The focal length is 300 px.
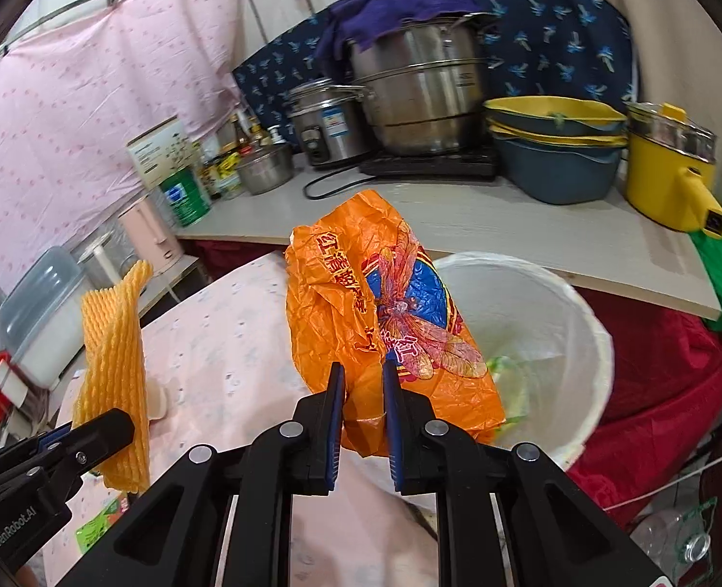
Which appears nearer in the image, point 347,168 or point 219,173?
point 347,168

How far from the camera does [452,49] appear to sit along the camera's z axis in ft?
1.15

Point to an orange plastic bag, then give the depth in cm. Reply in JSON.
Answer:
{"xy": [387, 321], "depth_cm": 13.7}

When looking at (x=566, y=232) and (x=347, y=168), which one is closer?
(x=566, y=232)

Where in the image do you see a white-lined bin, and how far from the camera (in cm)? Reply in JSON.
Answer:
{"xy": [599, 341], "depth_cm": 18.8}

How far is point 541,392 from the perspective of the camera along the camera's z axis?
1.004ft

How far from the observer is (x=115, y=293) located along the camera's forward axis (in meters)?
0.13

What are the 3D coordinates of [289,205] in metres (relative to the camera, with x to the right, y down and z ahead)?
(-0.162, -0.199, 0.643)

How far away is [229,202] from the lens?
886 millimetres

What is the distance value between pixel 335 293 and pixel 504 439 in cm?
31.2

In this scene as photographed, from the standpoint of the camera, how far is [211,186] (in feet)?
3.22

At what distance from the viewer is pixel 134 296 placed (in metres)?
0.13

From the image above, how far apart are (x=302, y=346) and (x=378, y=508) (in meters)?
0.14

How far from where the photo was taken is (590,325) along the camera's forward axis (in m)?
0.20

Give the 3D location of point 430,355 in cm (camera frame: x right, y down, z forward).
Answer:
(3.1, 2.8, 13.0)

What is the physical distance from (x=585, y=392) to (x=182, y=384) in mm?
458

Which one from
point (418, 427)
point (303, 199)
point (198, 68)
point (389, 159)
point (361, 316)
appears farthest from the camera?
point (198, 68)

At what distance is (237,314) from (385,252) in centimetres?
33.1

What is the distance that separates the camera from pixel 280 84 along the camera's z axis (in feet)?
3.06
